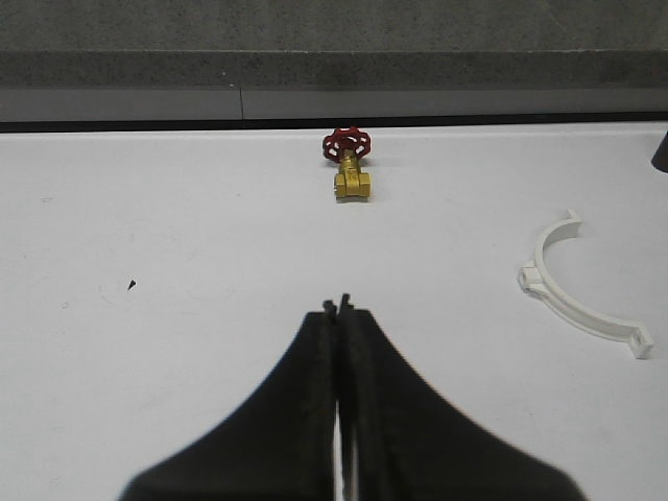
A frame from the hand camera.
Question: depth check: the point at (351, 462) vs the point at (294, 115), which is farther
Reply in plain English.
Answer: Between the point at (351, 462) and the point at (294, 115), the one lying at greater depth is the point at (294, 115).

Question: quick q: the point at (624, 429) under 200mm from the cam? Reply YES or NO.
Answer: NO

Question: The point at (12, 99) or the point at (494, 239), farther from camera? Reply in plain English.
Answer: As for the point at (12, 99) and the point at (494, 239), the farther away is the point at (12, 99).

